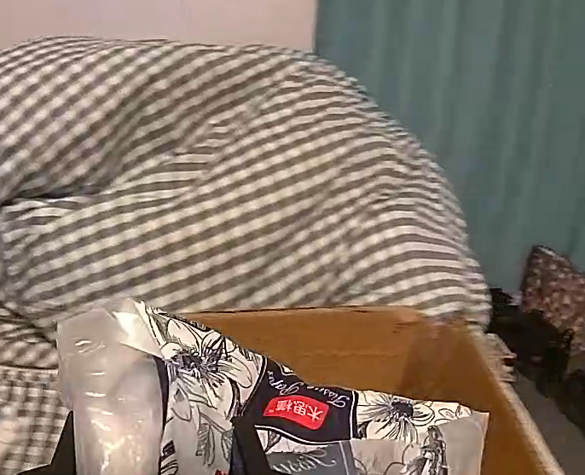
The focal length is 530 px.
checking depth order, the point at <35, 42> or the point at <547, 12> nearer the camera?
point at <35, 42>
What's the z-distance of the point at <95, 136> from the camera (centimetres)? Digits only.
48.9
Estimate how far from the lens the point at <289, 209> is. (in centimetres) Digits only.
53.1
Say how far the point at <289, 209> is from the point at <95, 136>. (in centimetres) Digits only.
20.6
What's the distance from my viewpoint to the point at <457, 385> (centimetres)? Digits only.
39.7
